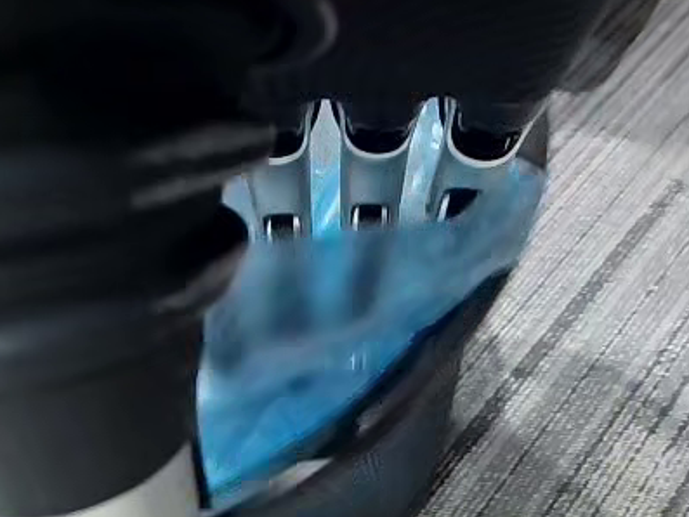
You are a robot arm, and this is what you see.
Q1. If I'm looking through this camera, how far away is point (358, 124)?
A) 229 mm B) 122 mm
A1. B) 122 mm

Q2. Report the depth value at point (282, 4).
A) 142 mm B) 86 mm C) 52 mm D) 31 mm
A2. C) 52 mm

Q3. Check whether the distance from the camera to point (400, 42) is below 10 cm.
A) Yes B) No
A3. A) Yes

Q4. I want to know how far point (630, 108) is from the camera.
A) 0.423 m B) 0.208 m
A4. A) 0.423 m

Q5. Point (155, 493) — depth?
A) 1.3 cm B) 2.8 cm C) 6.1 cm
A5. C) 6.1 cm

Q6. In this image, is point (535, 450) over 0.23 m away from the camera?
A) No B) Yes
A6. B) Yes

